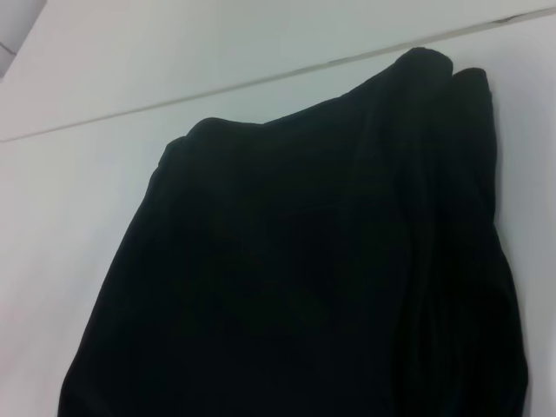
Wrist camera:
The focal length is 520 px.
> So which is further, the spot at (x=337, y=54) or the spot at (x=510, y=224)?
Out of the spot at (x=337, y=54) and the spot at (x=510, y=224), the one further from the camera is the spot at (x=337, y=54).
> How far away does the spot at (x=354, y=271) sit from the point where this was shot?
The distance from the camera to the spot at (x=354, y=271) comes out to 0.265 metres.
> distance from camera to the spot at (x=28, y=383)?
In this image, the depth of the spot at (x=28, y=383) is roughly 0.389 metres.
